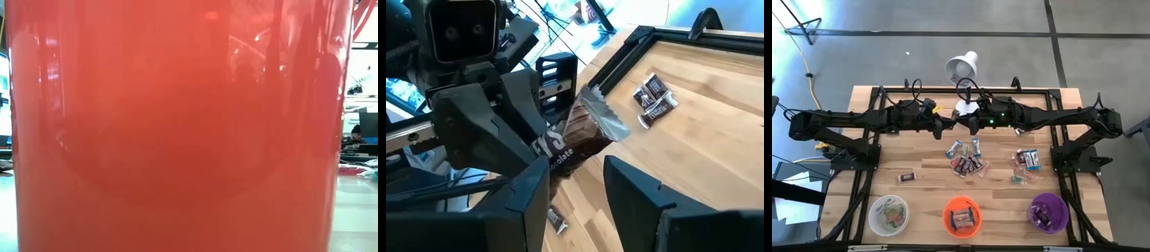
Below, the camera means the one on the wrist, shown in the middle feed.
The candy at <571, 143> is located 1.2 centimetres from the end effector's fingertips.
